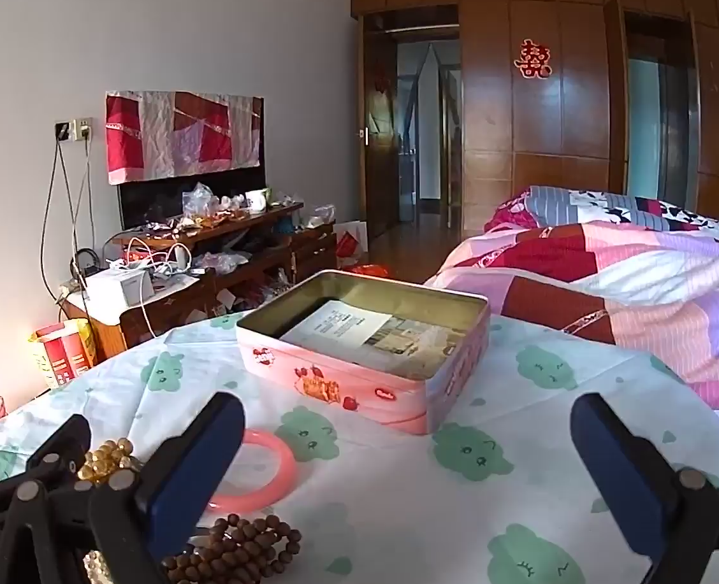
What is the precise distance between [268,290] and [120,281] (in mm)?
835

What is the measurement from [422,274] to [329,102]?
1.47 m

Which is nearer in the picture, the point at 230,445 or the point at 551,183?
the point at 230,445

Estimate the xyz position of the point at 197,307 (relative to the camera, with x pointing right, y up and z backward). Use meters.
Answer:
(-0.588, -0.057, -1.336)

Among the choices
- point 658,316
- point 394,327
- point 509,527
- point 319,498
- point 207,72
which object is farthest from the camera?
point 207,72

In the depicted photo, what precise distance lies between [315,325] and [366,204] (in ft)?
9.74

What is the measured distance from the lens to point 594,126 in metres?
2.36

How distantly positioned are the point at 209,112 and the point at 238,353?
156.6 cm

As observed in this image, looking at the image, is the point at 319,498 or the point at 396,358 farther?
the point at 396,358

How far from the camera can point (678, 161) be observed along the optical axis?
2.32 m

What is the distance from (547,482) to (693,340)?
0.43 m

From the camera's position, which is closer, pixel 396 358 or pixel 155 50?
pixel 396 358

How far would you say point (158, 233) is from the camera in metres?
1.35

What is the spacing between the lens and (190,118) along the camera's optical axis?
1456 millimetres

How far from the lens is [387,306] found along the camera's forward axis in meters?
0.43

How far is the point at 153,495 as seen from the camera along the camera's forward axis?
0.06m

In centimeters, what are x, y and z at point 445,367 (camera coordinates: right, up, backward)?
(5.9, -5.2, -26.3)

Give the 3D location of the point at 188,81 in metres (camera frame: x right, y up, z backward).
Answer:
(-0.855, 0.995, -1.562)

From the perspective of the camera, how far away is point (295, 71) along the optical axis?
2286 mm

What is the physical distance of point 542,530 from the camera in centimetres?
16.6

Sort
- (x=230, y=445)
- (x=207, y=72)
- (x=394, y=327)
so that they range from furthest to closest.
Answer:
(x=207, y=72)
(x=394, y=327)
(x=230, y=445)

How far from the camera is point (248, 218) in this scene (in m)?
1.49

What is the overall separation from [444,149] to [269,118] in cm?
230.5
